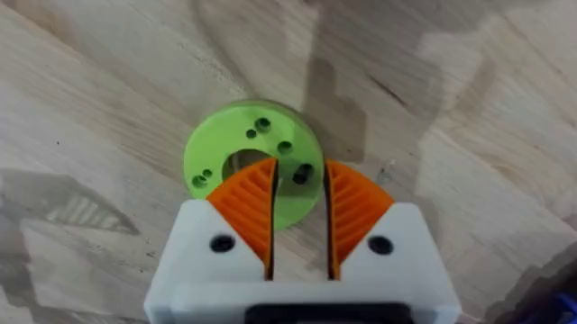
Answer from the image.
Query: Which one is farther, camera-wise: the point at column 92, row 206 or the point at column 190, row 105?
A) the point at column 190, row 105
B) the point at column 92, row 206
Result: B
Query: Which one is farther, camera-wise: the point at column 242, row 181 or the point at column 290, row 259?
A) the point at column 242, row 181
B) the point at column 290, row 259
Result: B
Query: Which one is farther, camera-wise: the point at column 19, row 180 or the point at column 342, row 131?
A) the point at column 342, row 131
B) the point at column 19, row 180
Result: B
Query: Calculate the distance from the point at column 190, row 105 to the point at column 342, row 131.
A) 10 centimetres
B) 5 centimetres
Result: A
Query: what depth is the point at column 312, row 15 at
A) 19 centimetres
B) 28 centimetres
Result: A
